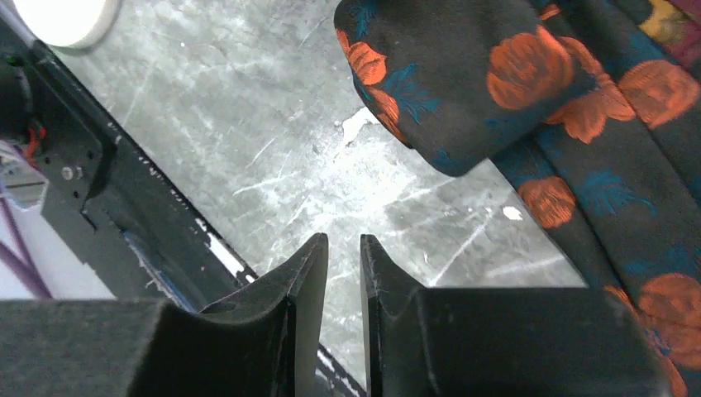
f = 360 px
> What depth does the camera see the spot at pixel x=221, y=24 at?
about 20.8 cm
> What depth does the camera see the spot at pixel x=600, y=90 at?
about 13.0 cm
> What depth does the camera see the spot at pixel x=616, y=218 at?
about 13.4 cm
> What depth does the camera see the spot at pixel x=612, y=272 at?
about 14.2 cm
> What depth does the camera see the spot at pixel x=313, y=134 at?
about 19.6 cm
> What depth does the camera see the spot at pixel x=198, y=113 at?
about 22.6 cm
